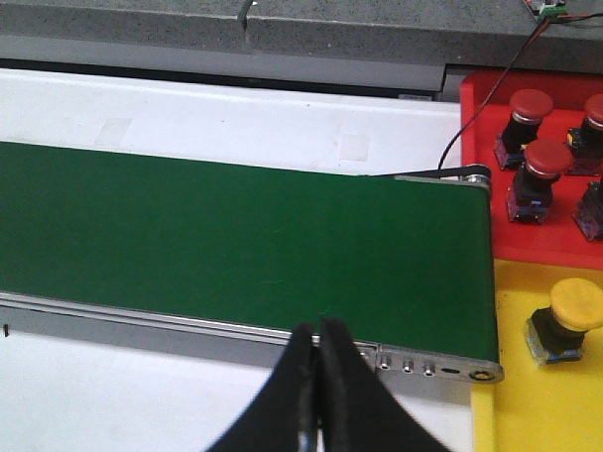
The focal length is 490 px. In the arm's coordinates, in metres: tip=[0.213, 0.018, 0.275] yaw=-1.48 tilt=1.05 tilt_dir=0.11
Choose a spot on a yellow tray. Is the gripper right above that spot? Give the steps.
Yellow tray: at (560, 418)
Going straight down, the gripper lands: below the image
Gap right in the image ≈ 0.160 m
Gap up in the image ≈ 0.069 m
Image right, in the arm's axes = (cos(yaw), sin(yaw)) = (cos(-1.48), sin(-1.48)) = (0.091, -0.996)
Image up, in the arm's axes = (-sin(yaw), cos(yaw)) = (0.996, 0.091)
Move = gap right × image right + gap up × image up = 0.160 × (0.091, -0.996) + 0.069 × (0.996, 0.091) = (0.083, -0.153) m
Target = tip + move = (0.213, 0.018) + (0.083, -0.153) = (0.296, -0.135) m
Distance to move = √(0.083² + (-0.153)²) = 0.174 m
Lined up (within 0.02 m)? 0.174 ≥ 0.02, so no
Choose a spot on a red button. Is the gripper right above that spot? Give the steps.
Red button: at (530, 103)
Going straight down, the gripper lands: below the image
Gap right in the image ≈ 0.186 m
Gap up in the image ≈ 0.318 m
Image right, in the arm's axes = (cos(yaw), sin(yaw)) = (cos(-1.48), sin(-1.48)) = (0.091, -0.996)
Image up, in the arm's axes = (-sin(yaw), cos(yaw)) = (0.996, 0.091)
Move = gap right × image right + gap up × image up = 0.186 × (0.091, -0.996) + 0.318 × (0.996, 0.091) = (0.334, -0.156) m
Target = tip + move = (0.213, 0.018) + (0.334, -0.156) = (0.547, -0.138) m
Distance to move = √(0.334² + (-0.156)²) = 0.369 m
Lined up (within 0.02 m)? 0.369 ≥ 0.02, so no
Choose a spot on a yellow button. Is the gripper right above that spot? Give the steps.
Yellow button: at (580, 306)
Going straight down, the gripper lands: below the image
Gap right in the image ≈ 0.162 m
Gap up in the image ≈ 0.115 m
Image right, in the arm's axes = (cos(yaw), sin(yaw)) = (cos(-1.48), sin(-1.48)) = (0.091, -0.996)
Image up, in the arm's axes = (-sin(yaw), cos(yaw)) = (0.996, 0.091)
Move = gap right × image right + gap up × image up = 0.162 × (0.091, -0.996) + 0.115 × (0.996, 0.091) = (0.129, -0.151) m
Target = tip + move = (0.213, 0.018) + (0.129, -0.151) = (0.342, -0.133) m
Distance to move = √(0.129² + (-0.151)²) = 0.199 m
Lined up (within 0.02 m)? 0.199 ≥ 0.02, so no
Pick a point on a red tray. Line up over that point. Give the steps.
Red tray: at (556, 242)
Going straight down, the gripper lands: below the image
Gap right in the image ≈ 0.203 m
Gap up in the image ≈ 0.221 m
Image right, in the arm's axes = (cos(yaw), sin(yaw)) = (cos(-1.48), sin(-1.48)) = (0.091, -0.996)
Image up, in the arm's axes = (-sin(yaw), cos(yaw)) = (0.996, 0.091)
Move = gap right × image right + gap up × image up = 0.203 × (0.091, -0.996) + 0.221 × (0.996, 0.091) = (0.239, -0.182) m
Target = tip + move = (0.213, 0.018) + (0.239, -0.182) = (0.452, -0.164) m
Distance to move = √(0.239² + (-0.182)²) = 0.300 m
Lined up before the move (within 0.02 m)? 0.300 ≥ 0.02, so no
